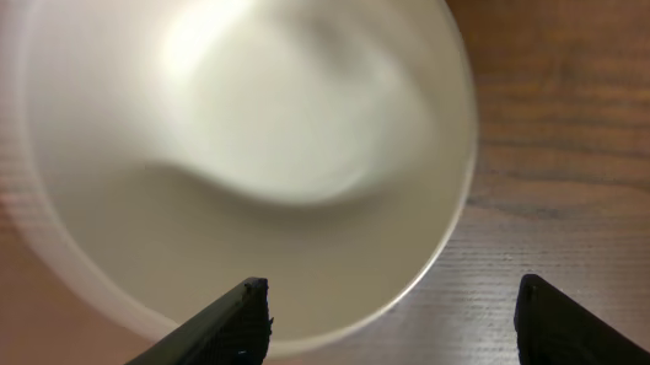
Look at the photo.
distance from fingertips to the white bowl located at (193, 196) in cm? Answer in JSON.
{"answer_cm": 14.5}
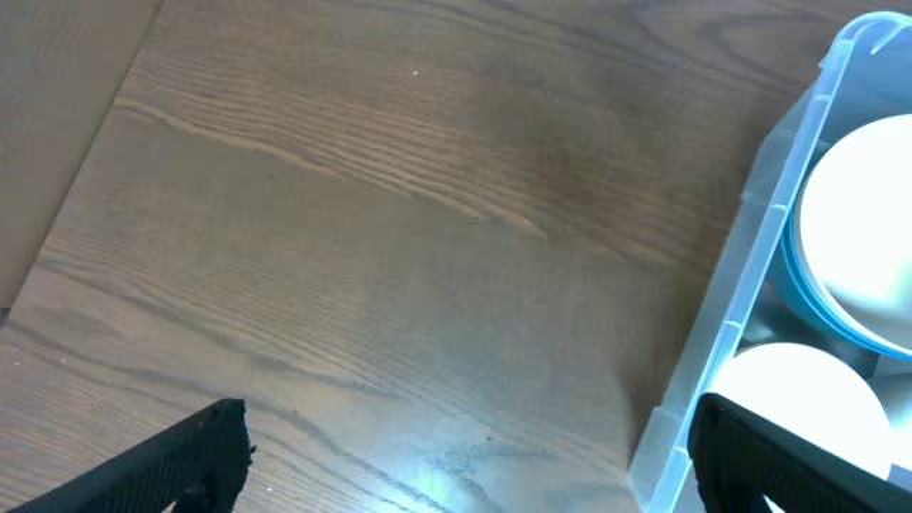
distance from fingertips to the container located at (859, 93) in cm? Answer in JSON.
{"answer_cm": 43.8}
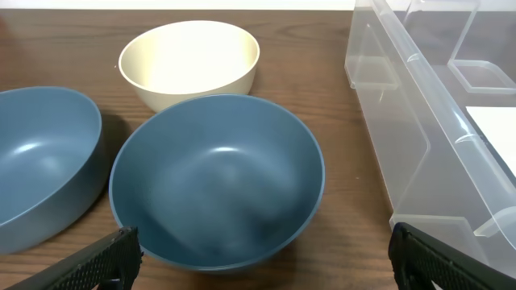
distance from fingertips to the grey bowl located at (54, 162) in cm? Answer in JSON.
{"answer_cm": 29.1}
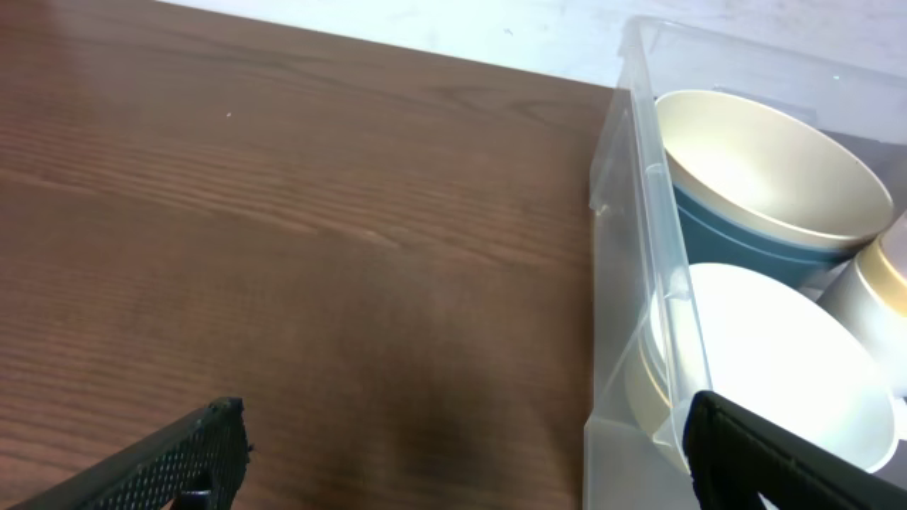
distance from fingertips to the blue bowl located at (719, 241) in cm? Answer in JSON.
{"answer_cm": 25.9}
